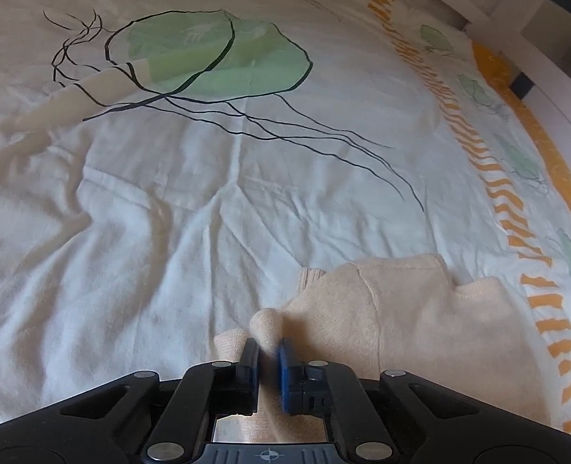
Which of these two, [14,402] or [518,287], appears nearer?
[14,402]

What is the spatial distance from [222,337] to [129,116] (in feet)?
0.605

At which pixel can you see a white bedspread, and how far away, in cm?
(130, 235), 18.1 cm

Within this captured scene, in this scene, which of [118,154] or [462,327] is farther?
[118,154]

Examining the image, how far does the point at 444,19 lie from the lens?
105.7 centimetres

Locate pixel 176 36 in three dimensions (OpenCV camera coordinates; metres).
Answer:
(-0.122, -0.233, 0.354)

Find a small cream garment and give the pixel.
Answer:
(390, 320)

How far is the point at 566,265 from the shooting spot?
418 millimetres

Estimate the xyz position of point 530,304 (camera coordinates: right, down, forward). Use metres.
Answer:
(0.274, 0.072, 0.316)

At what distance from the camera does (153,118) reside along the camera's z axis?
249 mm

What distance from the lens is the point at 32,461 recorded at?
0.141ft

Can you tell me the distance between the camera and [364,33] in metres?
0.652

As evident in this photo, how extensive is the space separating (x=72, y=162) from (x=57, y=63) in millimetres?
139

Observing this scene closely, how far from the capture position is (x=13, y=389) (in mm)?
104

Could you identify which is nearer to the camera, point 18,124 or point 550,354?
point 18,124

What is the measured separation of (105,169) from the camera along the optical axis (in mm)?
203

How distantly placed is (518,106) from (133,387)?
121.2 centimetres

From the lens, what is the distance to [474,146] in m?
0.528

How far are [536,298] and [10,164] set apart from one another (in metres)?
0.498
